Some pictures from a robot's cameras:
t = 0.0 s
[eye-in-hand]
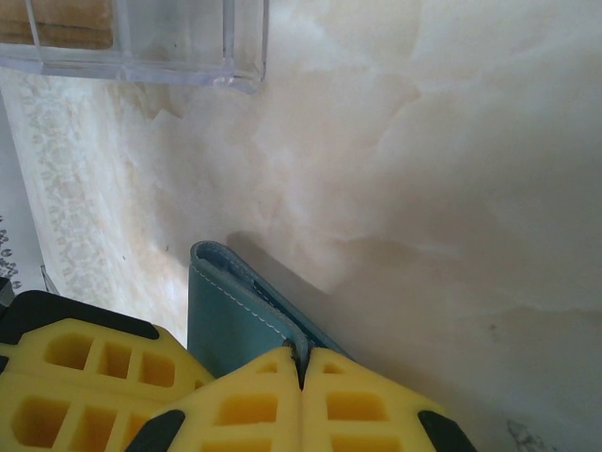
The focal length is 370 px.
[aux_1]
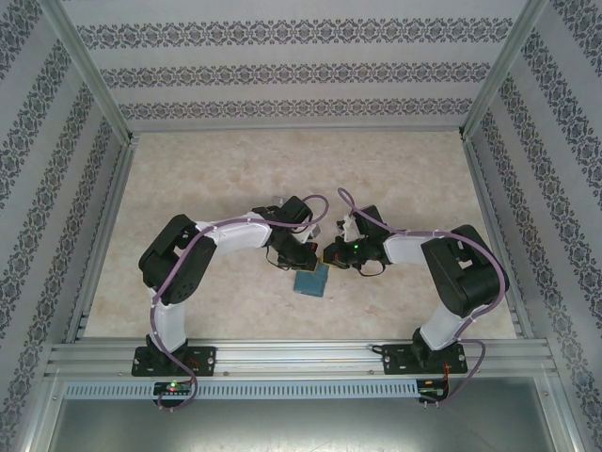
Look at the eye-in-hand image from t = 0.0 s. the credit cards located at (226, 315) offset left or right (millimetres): left 24
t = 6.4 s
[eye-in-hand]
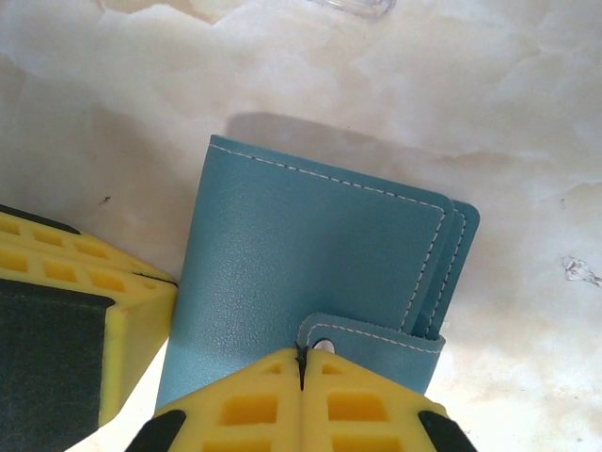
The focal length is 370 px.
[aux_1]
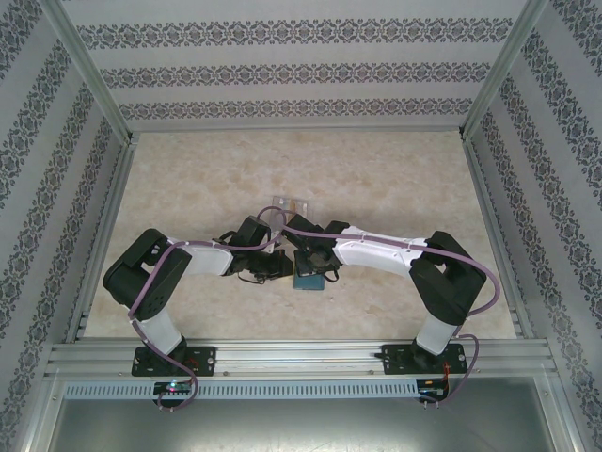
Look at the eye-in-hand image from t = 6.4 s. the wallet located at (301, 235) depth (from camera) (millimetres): 104
